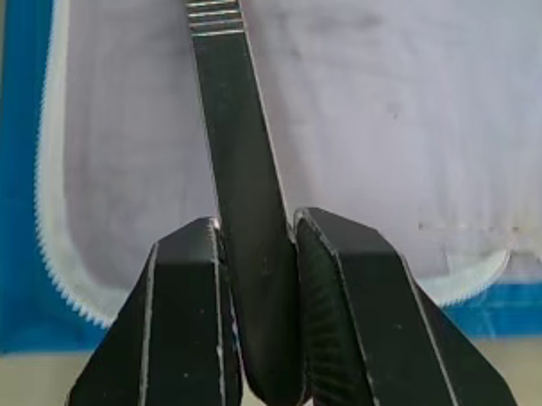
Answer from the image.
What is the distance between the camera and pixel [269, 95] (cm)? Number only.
12.3
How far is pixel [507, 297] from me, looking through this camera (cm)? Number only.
12.1
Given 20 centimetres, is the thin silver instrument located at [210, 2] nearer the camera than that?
yes
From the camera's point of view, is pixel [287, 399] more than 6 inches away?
no
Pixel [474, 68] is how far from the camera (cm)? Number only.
13.4
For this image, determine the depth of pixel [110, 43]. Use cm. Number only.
11.9
